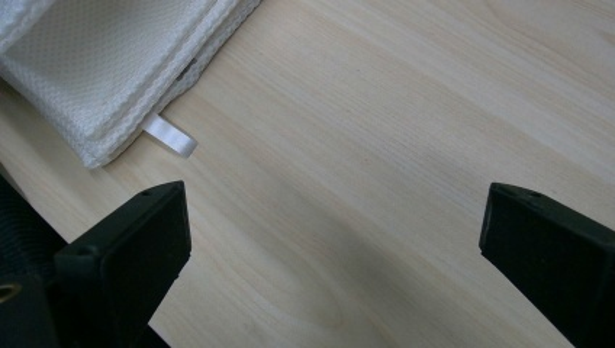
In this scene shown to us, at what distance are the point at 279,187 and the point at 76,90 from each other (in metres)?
0.14

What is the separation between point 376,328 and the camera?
145 millimetres

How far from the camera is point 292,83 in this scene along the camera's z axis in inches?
6.93

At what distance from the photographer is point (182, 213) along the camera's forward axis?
0.290 feet

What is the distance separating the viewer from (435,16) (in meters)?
0.17

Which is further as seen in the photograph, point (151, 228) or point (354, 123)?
point (354, 123)

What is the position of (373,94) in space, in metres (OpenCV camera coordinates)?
(0.036, -0.042, 0.169)

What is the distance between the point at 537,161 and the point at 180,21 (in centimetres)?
20.9

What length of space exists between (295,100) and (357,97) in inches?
1.33

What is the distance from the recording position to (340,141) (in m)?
0.17

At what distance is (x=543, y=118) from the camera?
6.14 inches

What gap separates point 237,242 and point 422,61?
0.451 feet

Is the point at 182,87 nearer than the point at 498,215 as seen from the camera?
No

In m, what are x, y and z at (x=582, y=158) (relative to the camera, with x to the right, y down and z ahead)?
(0.132, -0.007, 0.150)

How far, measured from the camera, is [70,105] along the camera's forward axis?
0.19 meters

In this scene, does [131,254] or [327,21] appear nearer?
[131,254]

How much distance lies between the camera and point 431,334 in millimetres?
141

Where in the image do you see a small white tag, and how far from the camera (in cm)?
(170, 135), 17.5 cm
